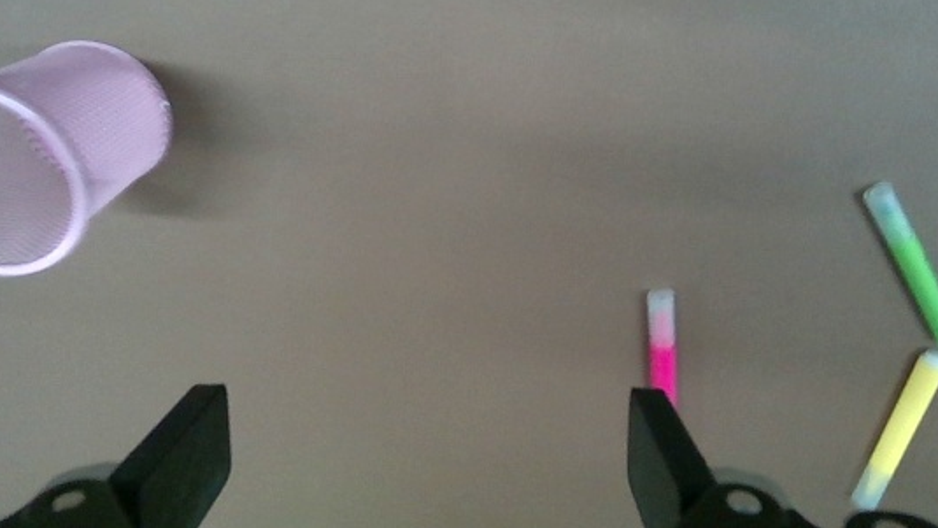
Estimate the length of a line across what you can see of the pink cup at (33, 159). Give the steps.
Actual span ≈ 8.8 cm
Edges: (7, 66), (62, 257)
Apparent span = √((62 − 7)² + (257 − 66)²) = 199 px
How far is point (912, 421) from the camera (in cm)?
44.3
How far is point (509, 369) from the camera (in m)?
0.438
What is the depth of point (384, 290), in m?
0.416
